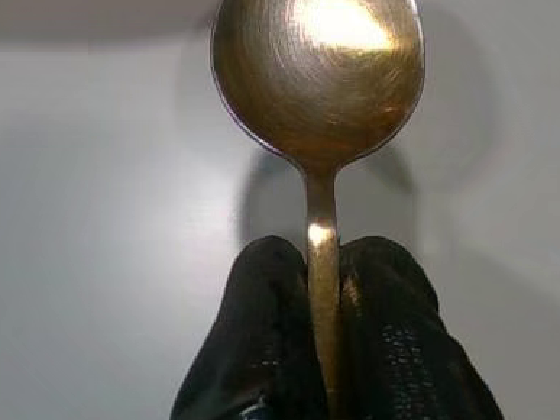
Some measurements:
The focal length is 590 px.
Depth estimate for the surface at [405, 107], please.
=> 11.0 centimetres
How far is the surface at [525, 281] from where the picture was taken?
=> 13.3 centimetres
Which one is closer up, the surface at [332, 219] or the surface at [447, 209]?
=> The surface at [332, 219]
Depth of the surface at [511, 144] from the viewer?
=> 14.7 centimetres
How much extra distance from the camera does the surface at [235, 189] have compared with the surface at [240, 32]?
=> 3.2 centimetres
